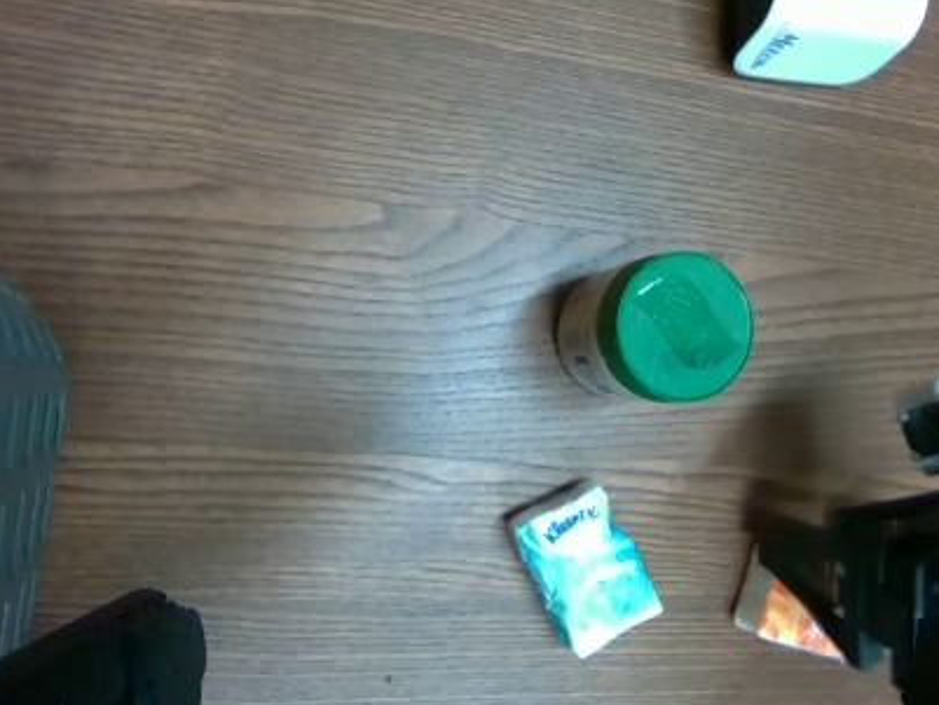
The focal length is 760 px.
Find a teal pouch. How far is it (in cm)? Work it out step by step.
Pixel: (579, 553)
Edge pixels: (550, 496), (620, 635)
Span in pixels = sqrt((620 - 550)**2 + (635 - 496)**2) = 156 px
Real span ~ 7.7 cm
Distance from the camera = focal length * real span / span in pixels = 760 * 7.7 / 156 = 37.5 cm
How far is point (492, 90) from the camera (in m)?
0.391
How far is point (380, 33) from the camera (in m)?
0.375
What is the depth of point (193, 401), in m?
0.352
